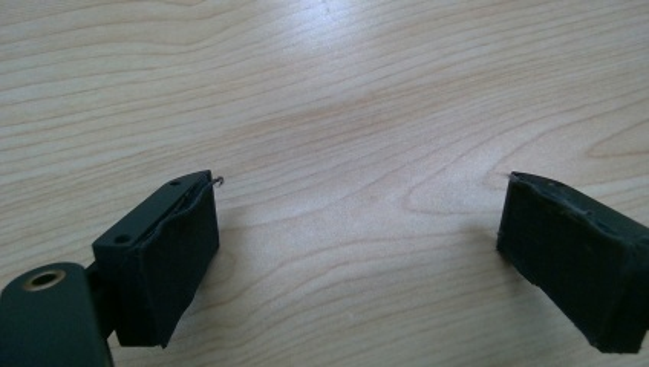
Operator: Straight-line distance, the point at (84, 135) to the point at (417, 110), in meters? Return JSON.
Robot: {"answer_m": 0.12}
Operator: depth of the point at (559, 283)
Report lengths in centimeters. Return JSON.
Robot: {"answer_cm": 7}
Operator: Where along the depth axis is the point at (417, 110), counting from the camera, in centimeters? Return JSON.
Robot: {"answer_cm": 12}
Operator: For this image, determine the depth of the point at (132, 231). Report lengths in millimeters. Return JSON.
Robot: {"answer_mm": 62}
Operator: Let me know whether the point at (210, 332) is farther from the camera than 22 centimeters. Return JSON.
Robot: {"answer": false}
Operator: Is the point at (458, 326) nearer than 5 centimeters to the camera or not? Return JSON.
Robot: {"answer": false}
